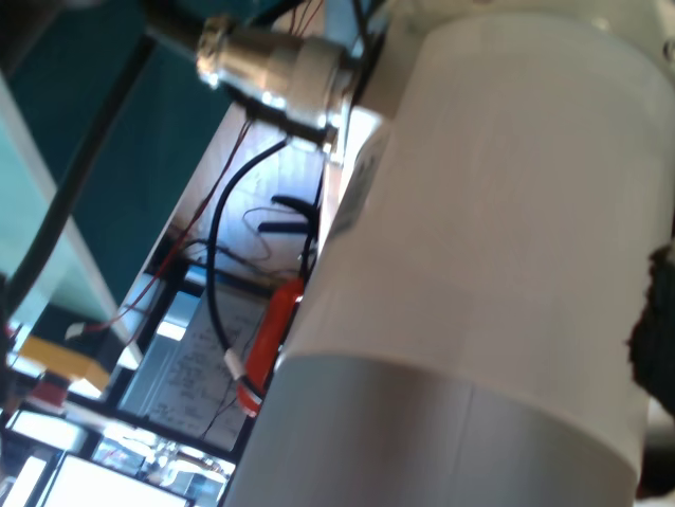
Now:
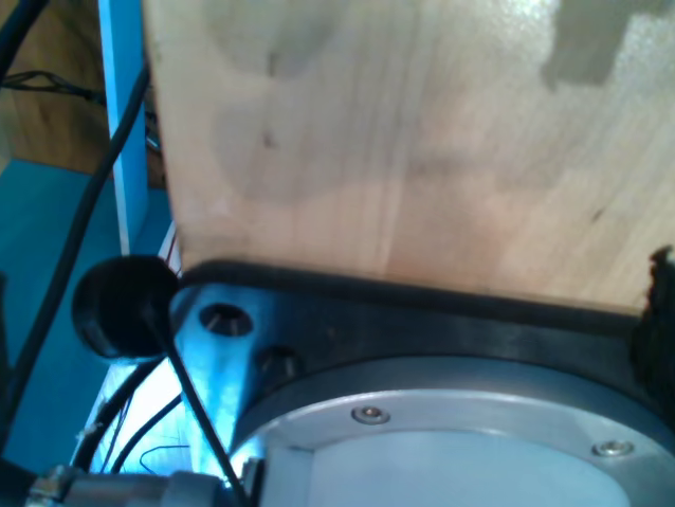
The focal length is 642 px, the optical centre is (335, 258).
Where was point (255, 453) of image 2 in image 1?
[378, 27]
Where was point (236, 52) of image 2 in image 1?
out of view
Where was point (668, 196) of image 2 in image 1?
out of view
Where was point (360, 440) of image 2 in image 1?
[466, 16]
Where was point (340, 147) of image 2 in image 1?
out of view
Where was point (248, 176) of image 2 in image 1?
out of view
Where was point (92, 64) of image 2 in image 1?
out of view
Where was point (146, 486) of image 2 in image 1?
[289, 42]
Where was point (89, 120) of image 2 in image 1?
out of view
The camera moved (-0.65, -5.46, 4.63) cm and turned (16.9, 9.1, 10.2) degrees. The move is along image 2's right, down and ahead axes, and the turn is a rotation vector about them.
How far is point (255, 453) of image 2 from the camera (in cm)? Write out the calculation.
Same point in image 1: (378, 27)
Lens distortion: small
Without the rotation = (378, 27) rotated by (-16.9, -9.1, -10.2) degrees = (253, 229)
Parallax in y = 229 - 453 = -224 px
Pixels from centre = 229 - 258 = -29 px
Depth = (focal length * move down - pixels from centre * move ahead) / parallax = (642 * (-5.46) - (-29) * 4.63) / (-224) = (-3505.32 - (-134.27)) / (-224) = -3371.05 / (-224) = 15.0 cm
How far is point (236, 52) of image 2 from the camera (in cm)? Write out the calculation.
Same point in image 1: out of view, so can't triangulate
Estimated depth ≈ 9.4 cm
